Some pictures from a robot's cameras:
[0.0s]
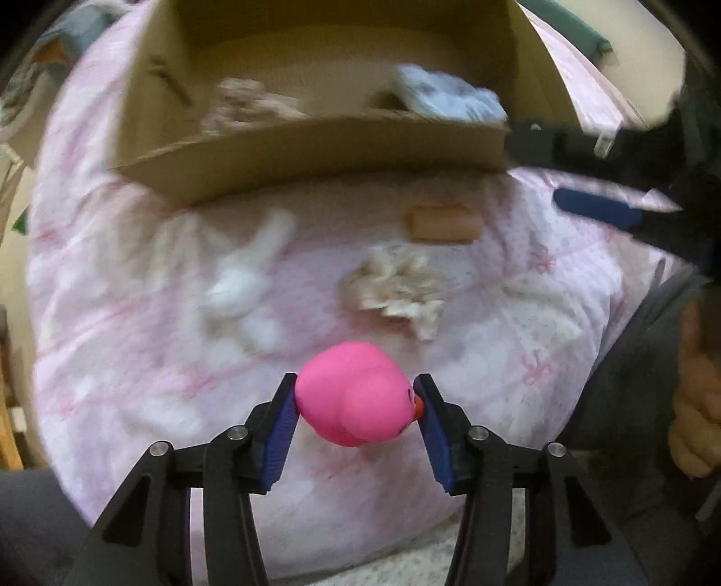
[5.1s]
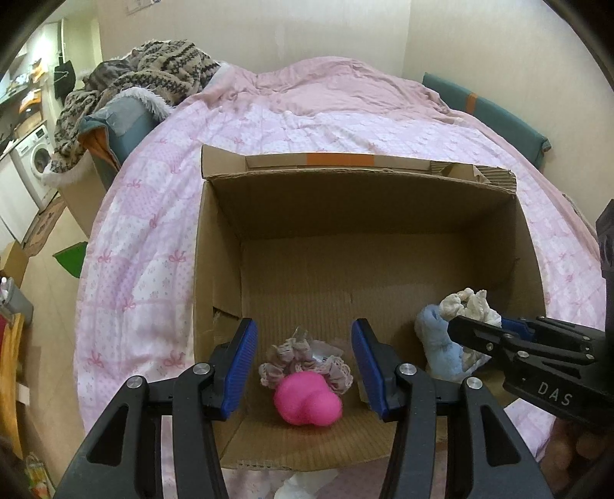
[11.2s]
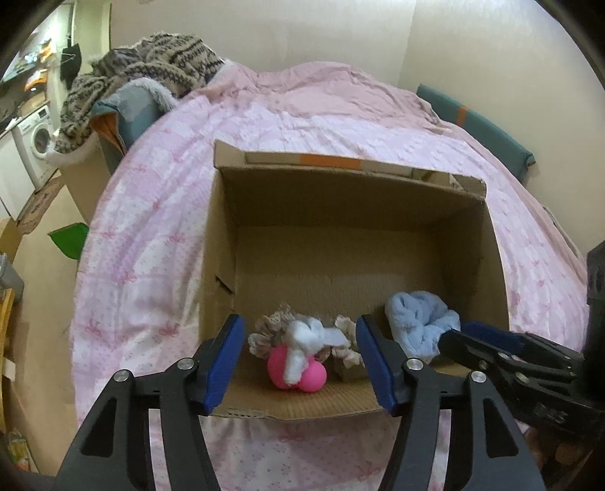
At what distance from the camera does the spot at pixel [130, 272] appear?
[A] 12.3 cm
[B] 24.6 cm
B

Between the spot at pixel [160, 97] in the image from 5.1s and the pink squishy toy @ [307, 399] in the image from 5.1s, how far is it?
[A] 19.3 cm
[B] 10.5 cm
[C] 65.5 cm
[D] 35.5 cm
C

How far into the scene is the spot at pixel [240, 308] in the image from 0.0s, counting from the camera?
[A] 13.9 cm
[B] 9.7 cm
A

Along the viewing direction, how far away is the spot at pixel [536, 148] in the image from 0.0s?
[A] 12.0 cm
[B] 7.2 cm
B

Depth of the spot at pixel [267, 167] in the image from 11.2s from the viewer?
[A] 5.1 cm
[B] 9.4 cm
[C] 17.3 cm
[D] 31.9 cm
C

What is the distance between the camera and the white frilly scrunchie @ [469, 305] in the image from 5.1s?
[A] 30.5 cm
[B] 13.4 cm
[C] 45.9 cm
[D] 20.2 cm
B

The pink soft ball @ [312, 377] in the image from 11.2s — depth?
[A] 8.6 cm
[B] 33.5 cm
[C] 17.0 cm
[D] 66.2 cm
C

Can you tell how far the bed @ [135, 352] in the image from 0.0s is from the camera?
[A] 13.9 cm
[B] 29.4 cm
A

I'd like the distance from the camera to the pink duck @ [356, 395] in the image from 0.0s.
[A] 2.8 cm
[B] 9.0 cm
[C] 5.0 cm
B

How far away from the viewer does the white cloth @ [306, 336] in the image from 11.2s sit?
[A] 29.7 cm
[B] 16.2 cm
B

